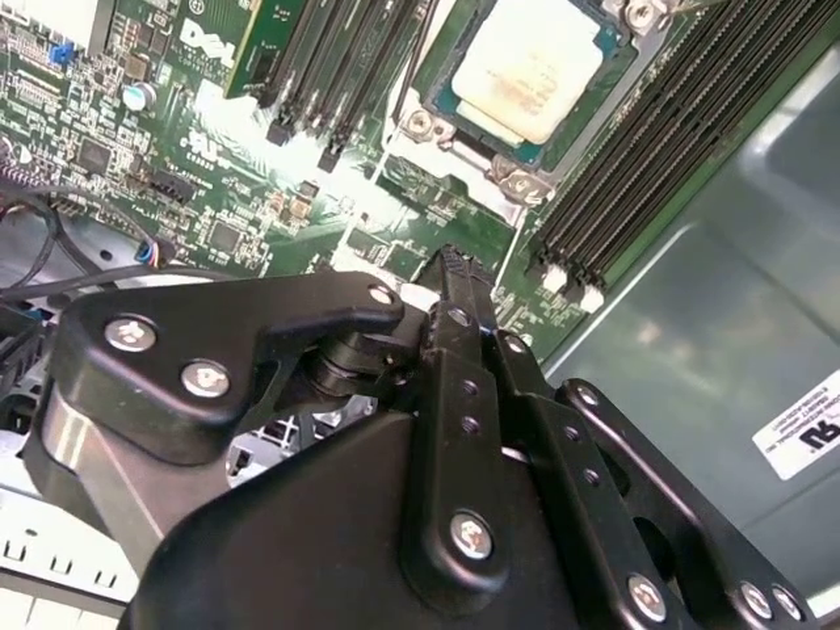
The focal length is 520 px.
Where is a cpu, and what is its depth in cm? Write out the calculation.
Location: (532, 66)
Opposite edges: (481, 27), (578, 96)
Size in pixels = sqrt((578 - 481)^2 + (96 - 27)^2) = 119 px
Actual size ≈ 4.2 cm
Distance from the camera = focal length * actual size / size in pixels = 520 * 4.2 / 119 = 18.4 cm
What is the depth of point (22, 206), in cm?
21.7
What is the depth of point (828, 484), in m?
0.126
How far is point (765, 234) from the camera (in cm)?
17.7
